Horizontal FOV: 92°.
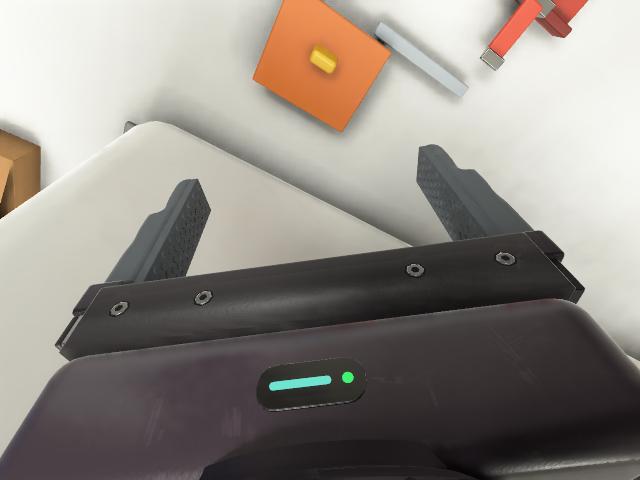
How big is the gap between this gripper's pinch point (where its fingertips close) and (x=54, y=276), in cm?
17.6

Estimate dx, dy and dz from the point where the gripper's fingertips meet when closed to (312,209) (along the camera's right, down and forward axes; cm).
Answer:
(-0.5, -1.0, 26.0)

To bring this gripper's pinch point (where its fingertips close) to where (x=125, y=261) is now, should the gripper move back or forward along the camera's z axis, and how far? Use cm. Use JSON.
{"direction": "back", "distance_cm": 5.1}

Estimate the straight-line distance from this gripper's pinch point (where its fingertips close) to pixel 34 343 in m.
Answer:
0.174

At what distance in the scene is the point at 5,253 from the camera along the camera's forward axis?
19.2cm

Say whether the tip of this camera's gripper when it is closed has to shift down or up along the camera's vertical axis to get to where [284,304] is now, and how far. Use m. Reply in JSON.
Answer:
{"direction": "down", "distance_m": 0.046}

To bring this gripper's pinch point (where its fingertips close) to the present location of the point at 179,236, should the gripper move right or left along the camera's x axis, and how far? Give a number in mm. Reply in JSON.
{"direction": "left", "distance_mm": 53}

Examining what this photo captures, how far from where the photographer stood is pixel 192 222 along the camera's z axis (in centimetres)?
14.2

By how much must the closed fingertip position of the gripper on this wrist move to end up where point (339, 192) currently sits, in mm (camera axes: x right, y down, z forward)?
(35, -42, 318)

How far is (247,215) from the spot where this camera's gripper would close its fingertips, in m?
0.194

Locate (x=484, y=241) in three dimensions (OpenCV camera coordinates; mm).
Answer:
(41, 0, 77)

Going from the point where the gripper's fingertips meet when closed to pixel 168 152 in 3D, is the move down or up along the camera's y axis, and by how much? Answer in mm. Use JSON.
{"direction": "up", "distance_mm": 66}

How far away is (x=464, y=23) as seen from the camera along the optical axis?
0.344 meters

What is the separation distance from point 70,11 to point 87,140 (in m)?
0.154

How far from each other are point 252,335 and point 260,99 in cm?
39.1

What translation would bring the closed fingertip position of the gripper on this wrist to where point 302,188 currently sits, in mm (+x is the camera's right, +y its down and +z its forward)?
(-22, -48, 315)

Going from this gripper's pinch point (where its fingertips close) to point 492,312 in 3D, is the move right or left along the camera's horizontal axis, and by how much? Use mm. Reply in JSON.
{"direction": "right", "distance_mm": 39}

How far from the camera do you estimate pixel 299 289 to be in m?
0.072

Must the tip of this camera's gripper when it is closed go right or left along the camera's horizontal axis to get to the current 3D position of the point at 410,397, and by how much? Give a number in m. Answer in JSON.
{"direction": "right", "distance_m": 0.020}

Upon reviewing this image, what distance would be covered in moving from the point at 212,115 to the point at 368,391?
433 mm
